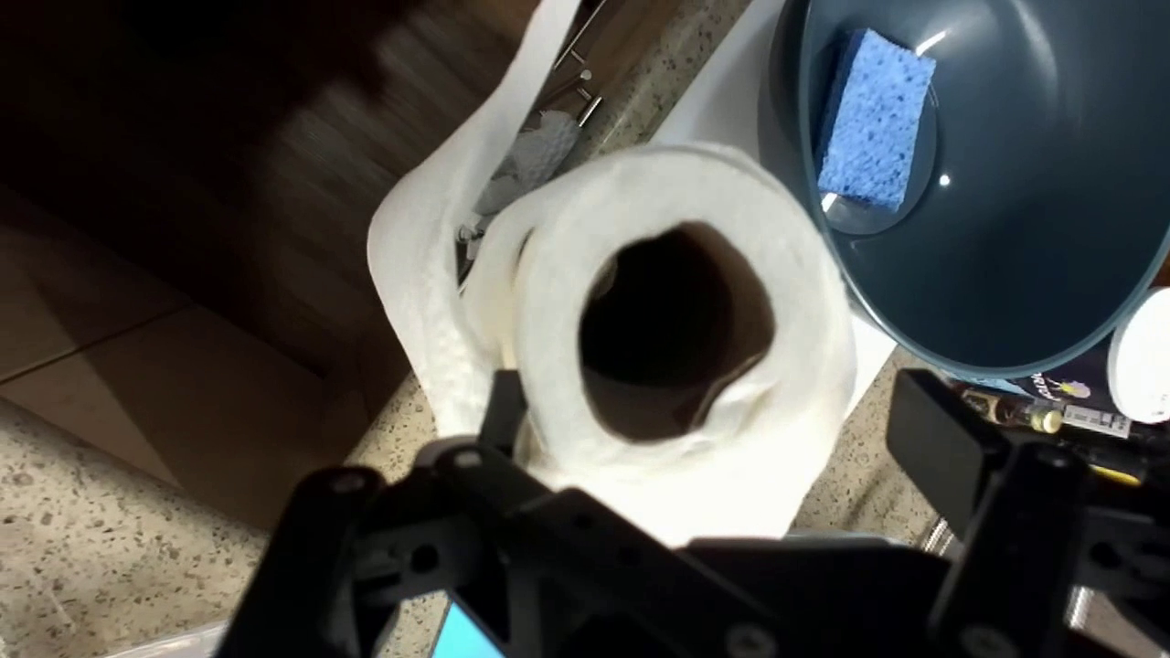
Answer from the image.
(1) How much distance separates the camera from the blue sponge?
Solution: 44.3 centimeters.
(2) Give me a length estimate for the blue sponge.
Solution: 10.3 centimeters.
